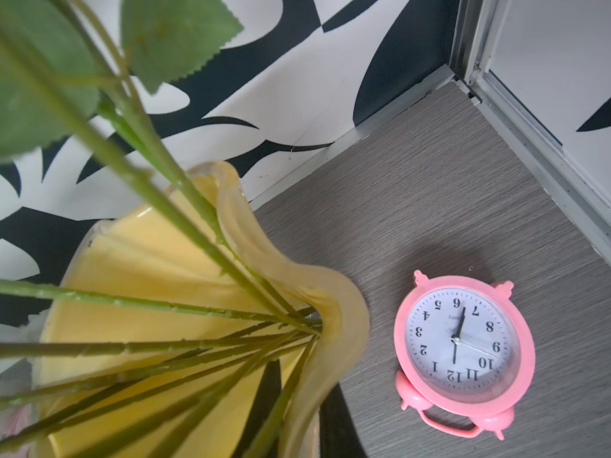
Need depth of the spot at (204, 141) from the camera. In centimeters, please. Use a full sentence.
The spot at (204, 141) has a depth from the camera of 27.9cm.
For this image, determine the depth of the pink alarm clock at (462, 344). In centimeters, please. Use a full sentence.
From the lens, the pink alarm clock at (462, 344) is about 22.0cm away.
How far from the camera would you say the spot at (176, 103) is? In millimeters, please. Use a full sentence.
The range from the camera to the spot at (176, 103) is 235mm.
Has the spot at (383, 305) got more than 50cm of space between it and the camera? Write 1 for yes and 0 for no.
0
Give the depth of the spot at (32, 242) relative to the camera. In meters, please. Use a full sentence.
From the lens, the spot at (32, 242) is about 0.299m away.
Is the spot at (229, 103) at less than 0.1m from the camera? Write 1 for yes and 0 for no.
0
